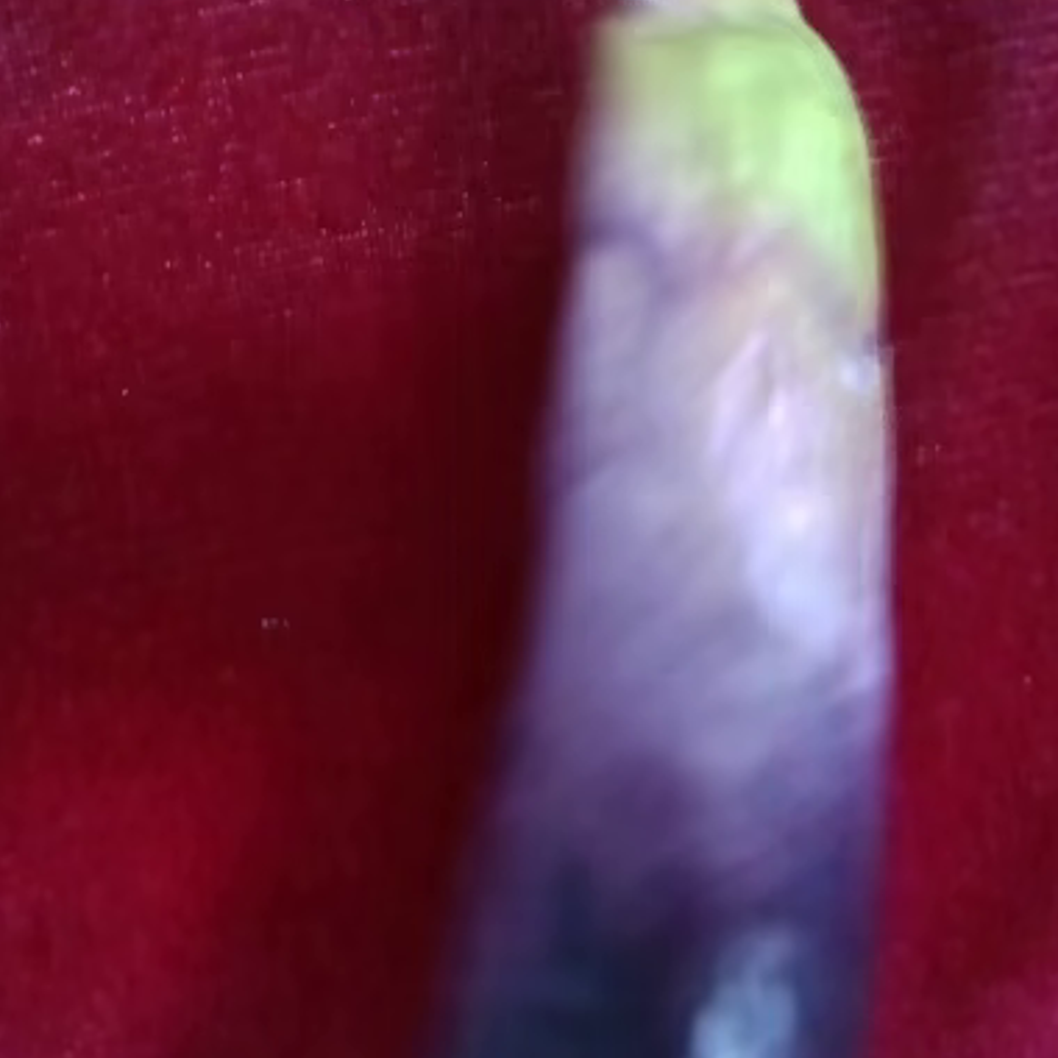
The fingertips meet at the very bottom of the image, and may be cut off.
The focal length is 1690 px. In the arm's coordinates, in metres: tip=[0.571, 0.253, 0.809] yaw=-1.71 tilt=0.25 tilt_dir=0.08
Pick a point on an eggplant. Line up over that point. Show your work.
Eggplant: pixel (719, 658)
Spot straight below the gripper: (483, 789)
Error right in the picture ≈ 0.024 m
Error up in the picture ≈ 0.016 m
Picture right, in the arm's axes = (cos(yaw), sin(yaw)) = (cos(-1.71), sin(-1.71)) = (-0.139, -0.990)
Picture up, in the arm's axes = (-sin(yaw), cos(yaw)) = (0.990, -0.139)
Move = error right · picture right + error up · picture up = 0.024 · (-0.139, -0.990) + 0.016 · (0.990, -0.139) = (0.013, -0.026) m
Target = tip + move = (0.571, 0.253) + (0.013, -0.026) = (0.584, 0.227) m
Length of the move = √(0.013² + (-0.026)²) = 0.029 m
Already lined up (within 0.02 m)? 0.029 ≥ 0.02, so no
